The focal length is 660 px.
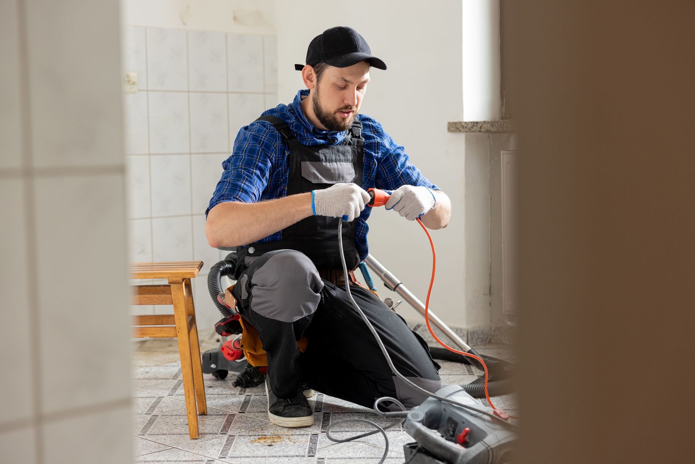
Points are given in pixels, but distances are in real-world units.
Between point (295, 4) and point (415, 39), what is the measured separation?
0.71 meters

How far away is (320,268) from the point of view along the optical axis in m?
1.95

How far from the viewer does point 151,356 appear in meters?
2.63

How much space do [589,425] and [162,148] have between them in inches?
102

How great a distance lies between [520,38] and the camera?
1.75ft

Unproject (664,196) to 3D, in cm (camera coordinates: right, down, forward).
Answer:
(30, -3, 62)

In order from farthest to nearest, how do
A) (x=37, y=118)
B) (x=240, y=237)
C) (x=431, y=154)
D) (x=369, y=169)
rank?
(x=431, y=154) → (x=369, y=169) → (x=240, y=237) → (x=37, y=118)

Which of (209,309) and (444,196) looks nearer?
(444,196)

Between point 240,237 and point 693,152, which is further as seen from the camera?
point 240,237

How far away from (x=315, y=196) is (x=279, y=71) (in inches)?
64.7

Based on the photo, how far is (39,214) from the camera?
46 centimetres

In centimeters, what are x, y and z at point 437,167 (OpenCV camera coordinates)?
(37, -26, 269)

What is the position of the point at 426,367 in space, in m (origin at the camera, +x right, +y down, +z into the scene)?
(0.22, 0.38, 1.86)

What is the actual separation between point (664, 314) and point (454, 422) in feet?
2.70

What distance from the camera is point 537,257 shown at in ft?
1.82

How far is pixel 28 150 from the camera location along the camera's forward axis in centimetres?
46

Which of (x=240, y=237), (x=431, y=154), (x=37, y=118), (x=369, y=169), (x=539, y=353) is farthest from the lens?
(x=431, y=154)

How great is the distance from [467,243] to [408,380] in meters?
1.05

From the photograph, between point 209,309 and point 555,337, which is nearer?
point 555,337

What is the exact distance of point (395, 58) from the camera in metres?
2.78

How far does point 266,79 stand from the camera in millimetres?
3143

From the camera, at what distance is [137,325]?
1.84 meters

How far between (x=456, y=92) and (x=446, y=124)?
13cm
